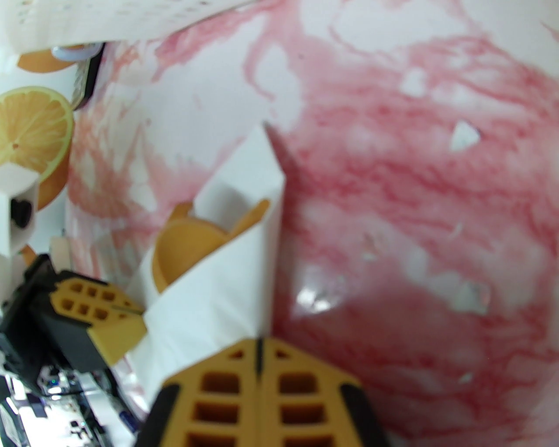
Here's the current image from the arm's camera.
Camera distance of the point at (239, 269) in cm?
9 centimeters
Determine whether the point at (348, 60) or the point at (93, 190) is closer to the camera.
the point at (348, 60)
From where the camera is, is the point at (41, 233) the more distant one compared to the point at (324, 51)?
yes
How far off is the point at (470, 361) from whoever took this picture in cm?
5 centimeters
